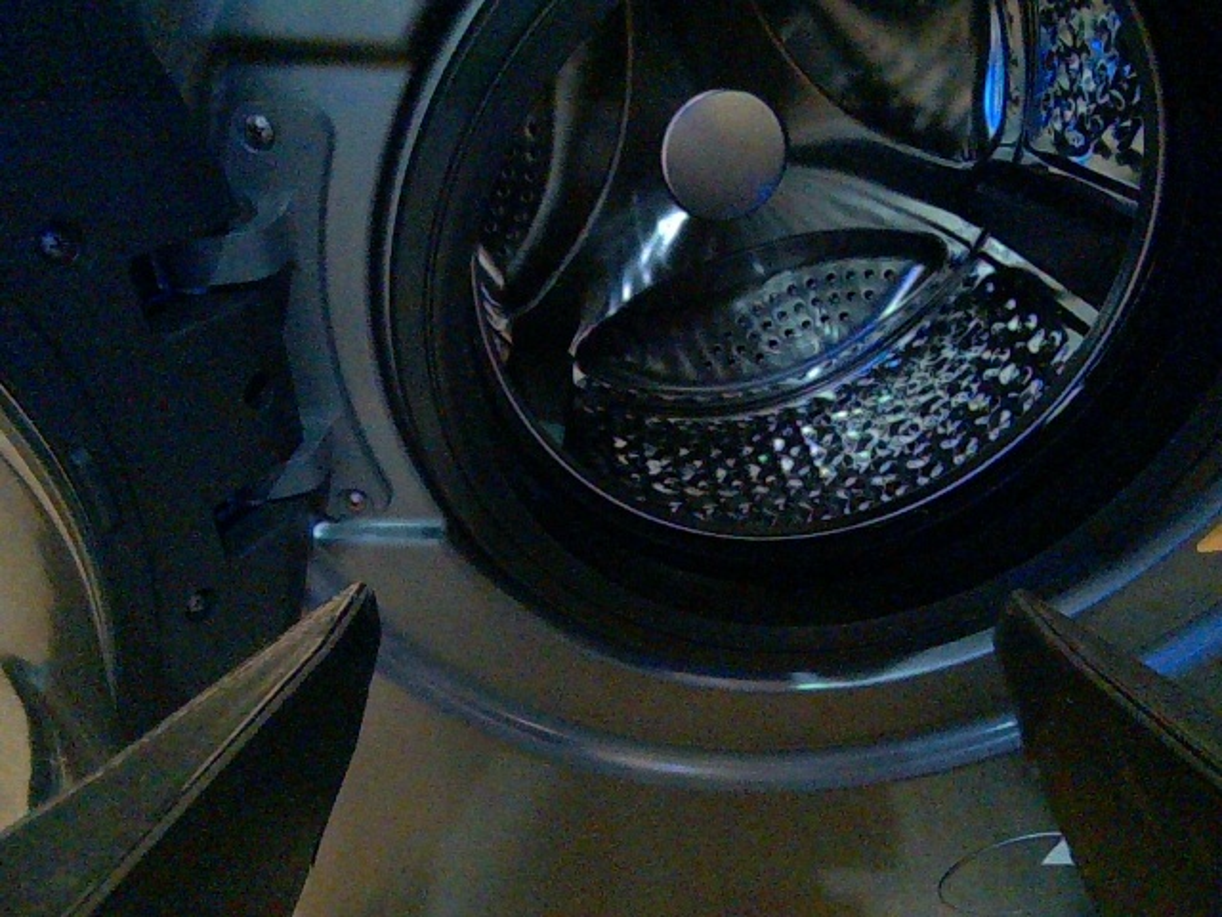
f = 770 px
Input: If the camera had to face the perforated steel drum squarely, which way would it rotate, right or left?
Output: right
Input: If you rotated this photo by 180 degrees, would the cream round hub be the higher of the two, compared with the perforated steel drum?
Output: no
Input: Suppose I mirror this picture across its horizontal axis. Would the perforated steel drum then appear on the right or left?
Output: right
